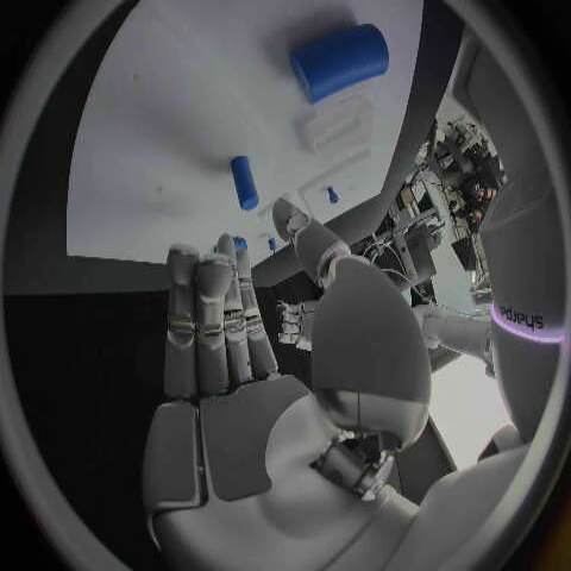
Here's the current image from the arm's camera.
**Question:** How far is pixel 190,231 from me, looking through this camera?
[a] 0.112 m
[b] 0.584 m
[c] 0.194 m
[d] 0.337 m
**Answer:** [c]

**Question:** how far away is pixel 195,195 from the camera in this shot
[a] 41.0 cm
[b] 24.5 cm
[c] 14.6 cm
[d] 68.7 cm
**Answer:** [c]

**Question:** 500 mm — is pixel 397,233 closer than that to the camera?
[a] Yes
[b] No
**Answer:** [b]

